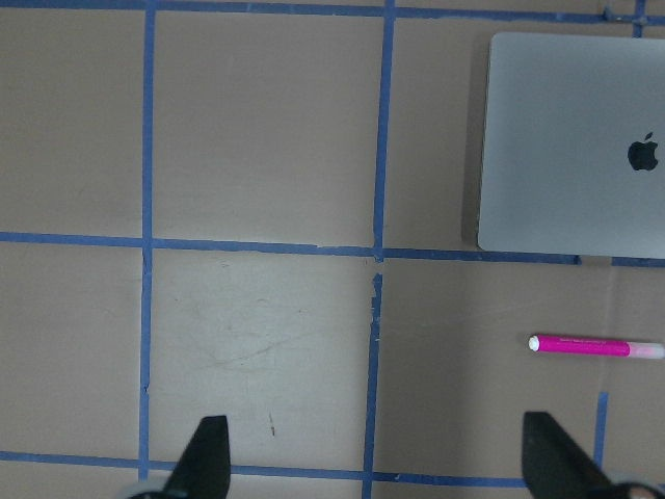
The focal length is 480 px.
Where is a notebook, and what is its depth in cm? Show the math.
Position in the image: (574, 177)
Edges: (570, 254), (580, 36)
Size in the image = sqrt((580 - 570)^2 + (254 - 36)^2) = 218 px
Real size ≈ 21.2 cm
Depth = focal length * real size / size in the image = 480 * 21.2 / 218 = 46.7 cm
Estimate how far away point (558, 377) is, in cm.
49.8
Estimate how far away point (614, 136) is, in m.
0.471
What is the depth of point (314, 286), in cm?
49.9
